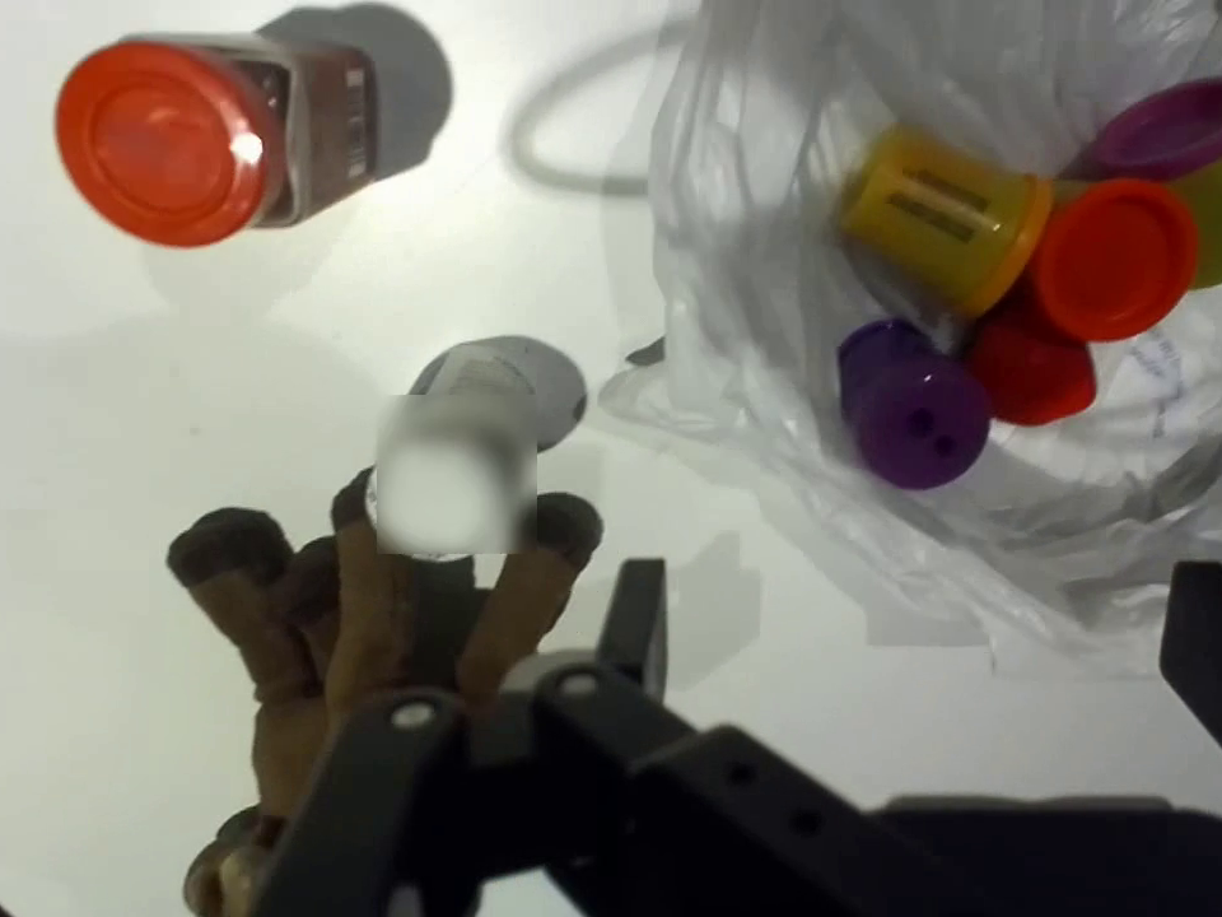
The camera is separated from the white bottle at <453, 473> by 27.2 centimetres.
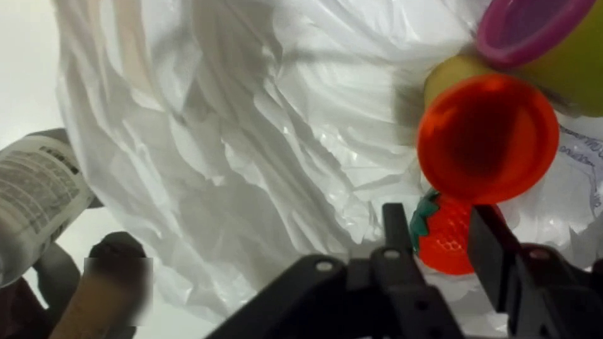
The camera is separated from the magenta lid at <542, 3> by 16.6 centimetres.
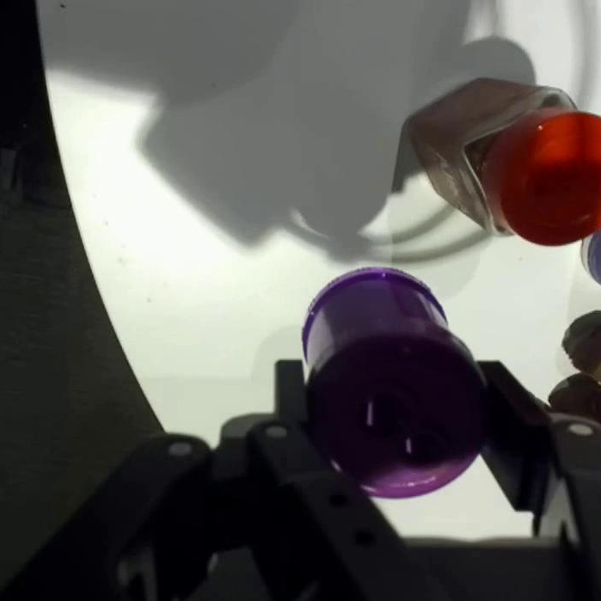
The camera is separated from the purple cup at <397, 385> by 14.1 centimetres.
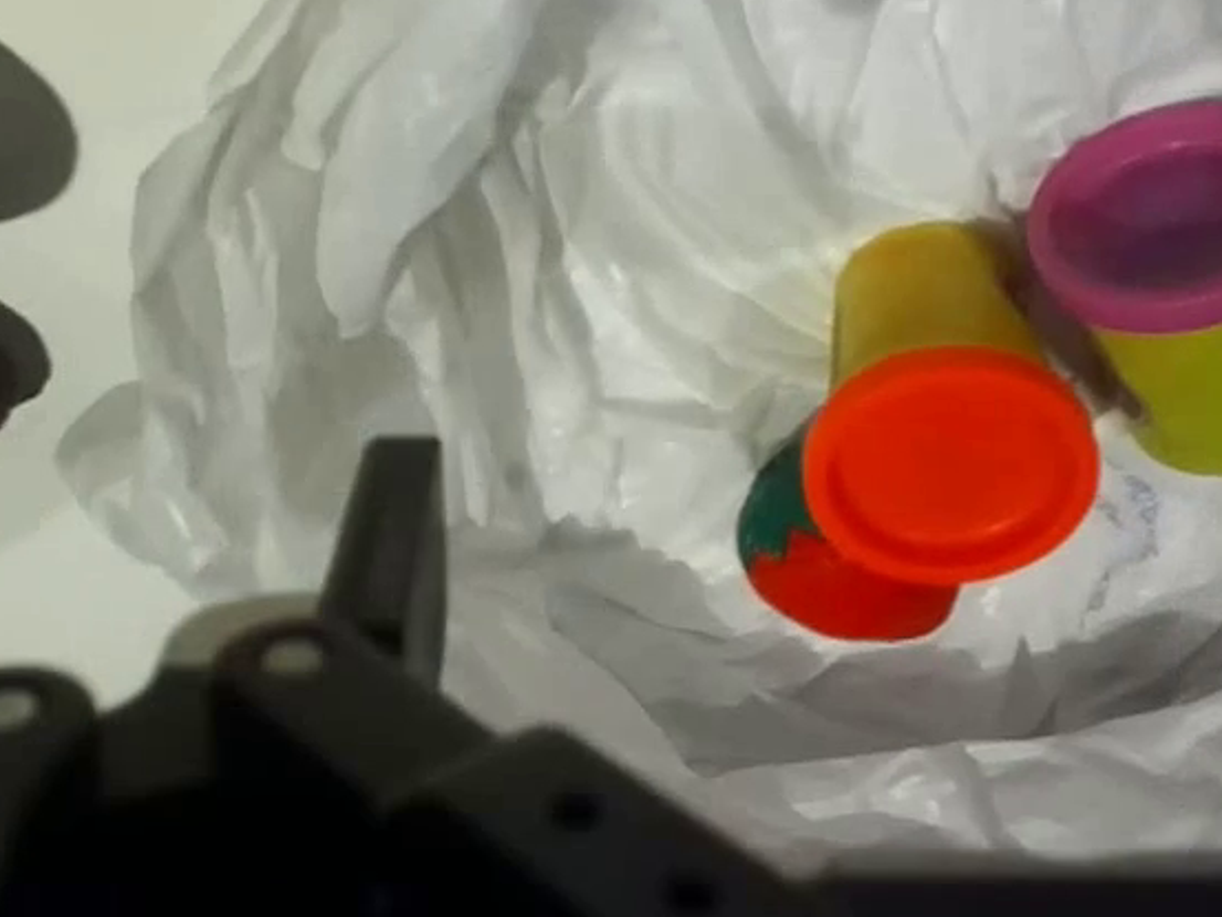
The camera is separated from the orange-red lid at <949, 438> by 28.2 centimetres.
